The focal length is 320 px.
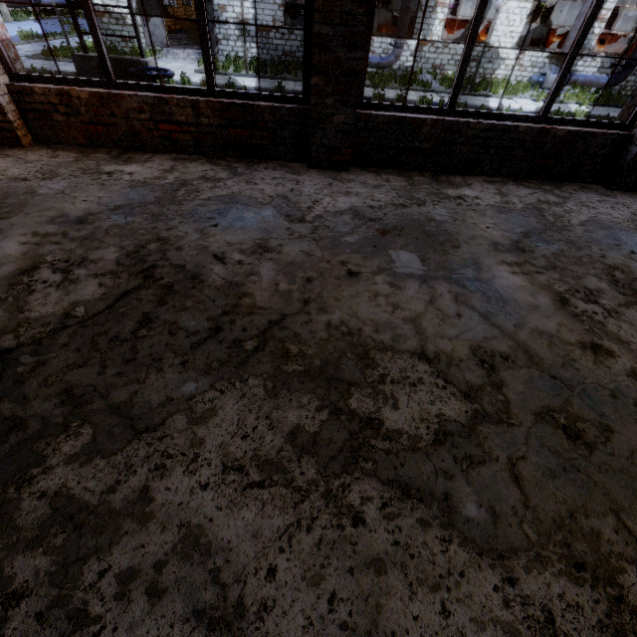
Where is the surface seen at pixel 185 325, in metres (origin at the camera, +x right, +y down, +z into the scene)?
(-0.95, 0.05, 2.28)

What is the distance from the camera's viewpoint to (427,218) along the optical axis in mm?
3717

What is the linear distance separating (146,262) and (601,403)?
3.55m

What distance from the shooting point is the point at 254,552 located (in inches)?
54.3

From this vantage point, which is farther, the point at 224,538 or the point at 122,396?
the point at 122,396

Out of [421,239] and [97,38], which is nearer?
[421,239]

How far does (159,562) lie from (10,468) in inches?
35.8

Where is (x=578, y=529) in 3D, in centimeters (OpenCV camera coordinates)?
(125, 101, 153)

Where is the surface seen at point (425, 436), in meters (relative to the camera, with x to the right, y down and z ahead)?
(0.61, 0.67, 1.81)

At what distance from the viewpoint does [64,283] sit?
8.25ft

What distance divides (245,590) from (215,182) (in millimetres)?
4053

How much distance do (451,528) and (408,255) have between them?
7.57ft

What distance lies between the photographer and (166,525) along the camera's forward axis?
1429 mm

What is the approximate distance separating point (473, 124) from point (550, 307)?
9.91 feet

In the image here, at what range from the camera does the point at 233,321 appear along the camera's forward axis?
7.67 ft

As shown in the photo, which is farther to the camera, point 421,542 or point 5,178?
point 5,178

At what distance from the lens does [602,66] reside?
1919cm

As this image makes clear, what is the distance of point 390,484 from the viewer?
162 centimetres

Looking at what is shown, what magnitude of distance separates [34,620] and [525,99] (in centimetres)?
2270

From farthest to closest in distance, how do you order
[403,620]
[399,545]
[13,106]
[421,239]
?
[13,106] > [421,239] > [399,545] > [403,620]

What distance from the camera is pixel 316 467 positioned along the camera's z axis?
1.65 meters

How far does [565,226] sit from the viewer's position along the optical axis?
381 centimetres

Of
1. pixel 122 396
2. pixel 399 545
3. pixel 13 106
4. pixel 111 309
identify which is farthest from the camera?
pixel 13 106
